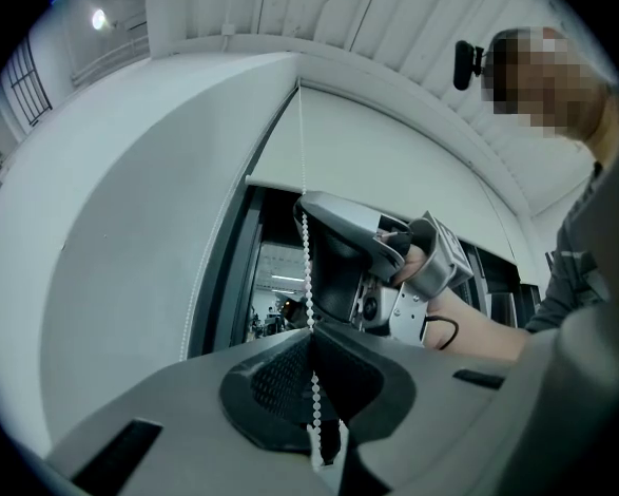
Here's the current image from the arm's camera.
[INFO] the spot at pixel 342,103 observed depth: 0.742 meters.
[INFO] the spot at pixel 161,224 depth (from camera): 0.141 meters.
[INFO] the spot at pixel 259,164 observed depth: 0.368 meters.
[INFO] the spot at pixel 308,376 z distance from camera: 0.090 meters.
[INFO] the spot at pixel 406,319 depth estimate: 0.111 meters.
[INFO] farther from lens, the spot at pixel 226,356 or the spot at pixel 363,198: The spot at pixel 363,198.
